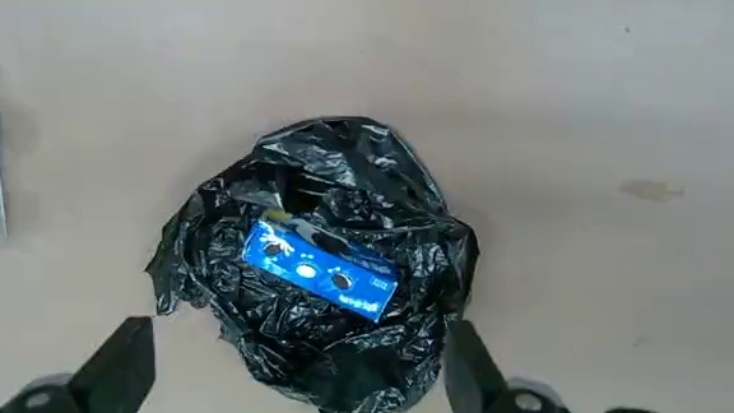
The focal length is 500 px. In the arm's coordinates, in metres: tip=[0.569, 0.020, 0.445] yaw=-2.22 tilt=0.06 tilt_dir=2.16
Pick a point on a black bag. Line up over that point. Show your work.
Black bag: pixel (342, 172)
Spot straight below the gripper: (333, 150)
Error right in the picture ≈ 0.010 m
Error up in the picture ≈ -0.021 m
Picture right, in the arm's axes = (cos(yaw), sin(yaw)) = (cos(-2.22), sin(-2.22)) = (-0.605, -0.797)
Picture up, in the arm's axes = (-sin(yaw), cos(yaw)) = (0.797, -0.605)
Move = error right · picture right + error up · picture up = 0.010 · (-0.605, -0.797) + (-0.021) · (0.797, -0.605) = (-0.023, 0.005) m
Target = tip + move = (0.569, 0.020) + (-0.023, 0.005) = (0.546, 0.025) m
Distance to move = √((-0.023)² + 0.005²) = 0.024 m
Lined up already (within 0.02 m)? 0.024 ≥ 0.02, so no
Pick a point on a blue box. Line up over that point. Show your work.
Blue box: pixel (349, 277)
Spot straight below the gripper: (333, 150)
Error right in the picture ≈ 0.017 m
Error up in the picture ≈ -0.152 m
Picture right, in the arm's axes = (cos(yaw), sin(yaw)) = (cos(-2.22), sin(-2.22)) = (-0.605, -0.797)
Picture up, in the arm's axes = (-sin(yaw), cos(yaw)) = (0.797, -0.605)
Move = error right · picture right + error up · picture up = 0.017 · (-0.605, -0.797) + (-0.152) · (0.797, -0.605) = (-0.131, 0.078) m
Target = tip + move = (0.569, 0.020) + (-0.131, 0.078) = (0.438, 0.098) m
Distance to move = √((-0.131)² + 0.078²) = 0.152 m
Lined up already (within 0.02 m)? 0.152 ≥ 0.02, so no
